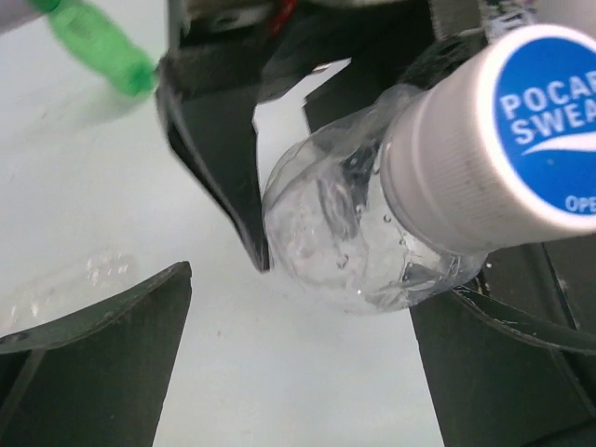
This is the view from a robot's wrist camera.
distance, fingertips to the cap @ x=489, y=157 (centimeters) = 11
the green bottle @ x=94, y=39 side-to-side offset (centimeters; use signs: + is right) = -22
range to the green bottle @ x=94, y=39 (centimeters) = 40
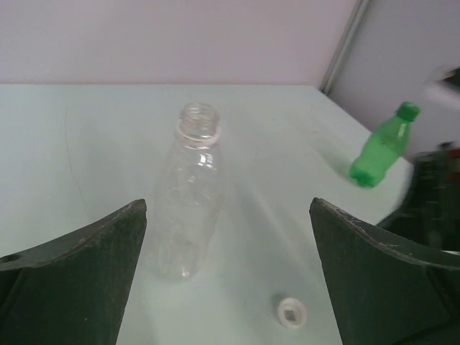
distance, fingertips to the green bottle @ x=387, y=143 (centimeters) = 42
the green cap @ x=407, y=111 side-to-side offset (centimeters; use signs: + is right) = 28
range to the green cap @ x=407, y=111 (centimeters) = 43
